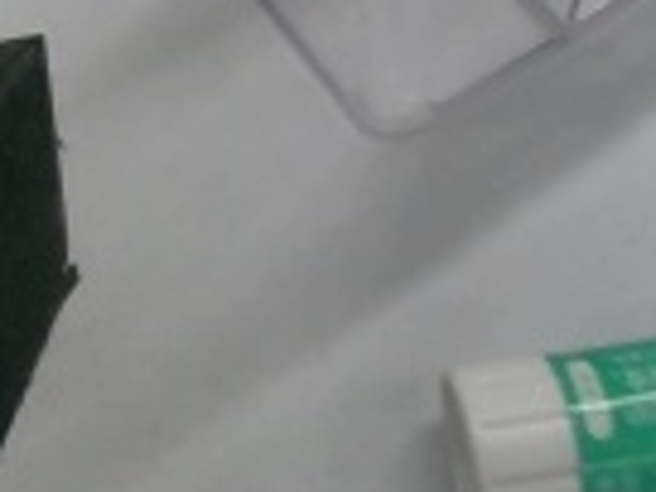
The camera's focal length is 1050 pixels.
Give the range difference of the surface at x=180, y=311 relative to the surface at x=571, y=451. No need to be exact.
33 mm behind.

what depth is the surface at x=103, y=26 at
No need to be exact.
Somewhere near 199 mm.

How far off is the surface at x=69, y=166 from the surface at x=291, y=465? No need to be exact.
approx 67 mm

